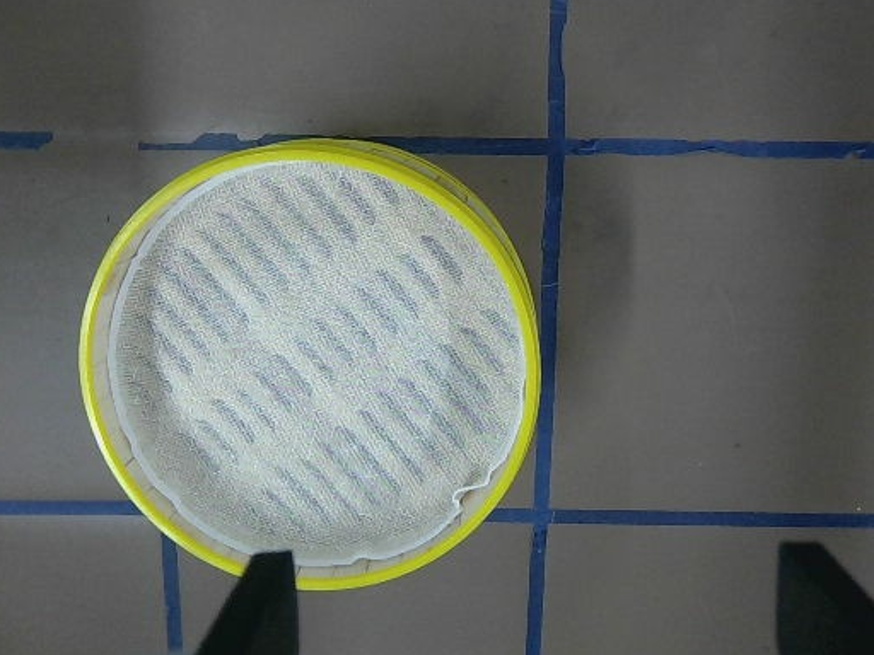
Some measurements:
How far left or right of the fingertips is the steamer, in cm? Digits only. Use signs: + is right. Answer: -9.3
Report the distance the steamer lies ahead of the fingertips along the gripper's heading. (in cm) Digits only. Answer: 24.8
